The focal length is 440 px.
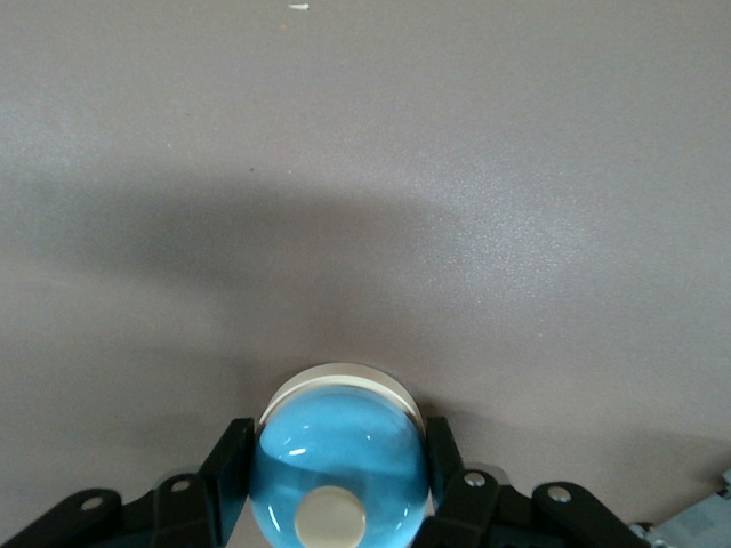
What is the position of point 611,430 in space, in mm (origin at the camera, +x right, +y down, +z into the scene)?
(88, 56, 159)

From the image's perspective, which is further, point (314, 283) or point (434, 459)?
point (314, 283)

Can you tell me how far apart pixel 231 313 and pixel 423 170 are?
0.271 ft

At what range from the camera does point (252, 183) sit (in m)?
0.15

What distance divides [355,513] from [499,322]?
78 mm

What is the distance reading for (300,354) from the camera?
0.16 m

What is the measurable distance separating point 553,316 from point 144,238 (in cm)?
14.5

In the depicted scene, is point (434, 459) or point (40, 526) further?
point (434, 459)

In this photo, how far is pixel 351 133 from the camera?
0.15 m

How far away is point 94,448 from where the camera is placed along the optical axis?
6.28 inches

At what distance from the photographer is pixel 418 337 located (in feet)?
0.51

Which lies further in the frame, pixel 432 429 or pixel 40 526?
pixel 432 429

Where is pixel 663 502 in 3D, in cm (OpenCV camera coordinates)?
(10.9, 8.4, 16.2)

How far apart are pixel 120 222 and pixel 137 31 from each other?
0.06m

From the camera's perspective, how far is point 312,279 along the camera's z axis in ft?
0.50

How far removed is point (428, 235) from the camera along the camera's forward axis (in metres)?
0.15

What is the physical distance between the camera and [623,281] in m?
0.15
